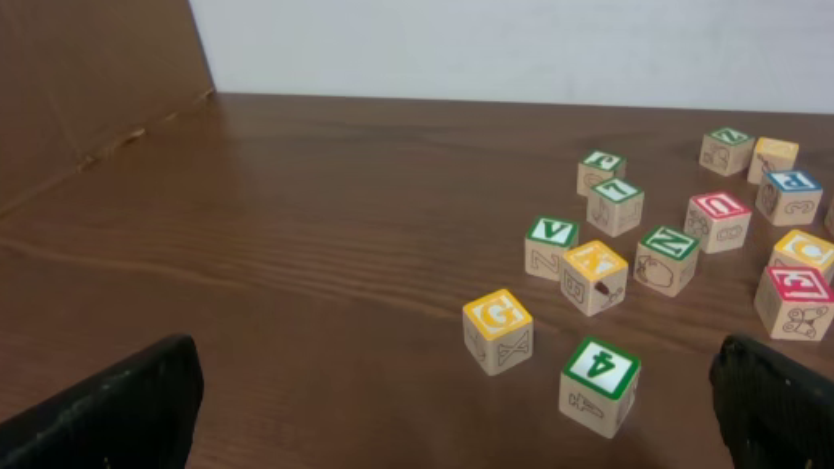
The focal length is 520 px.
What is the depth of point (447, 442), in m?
0.260
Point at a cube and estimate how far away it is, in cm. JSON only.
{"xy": [796, 301], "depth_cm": 28.4}
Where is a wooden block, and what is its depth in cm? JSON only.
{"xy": [600, 378], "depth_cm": 25.2}
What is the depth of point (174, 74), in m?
0.665
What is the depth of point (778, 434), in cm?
7.8
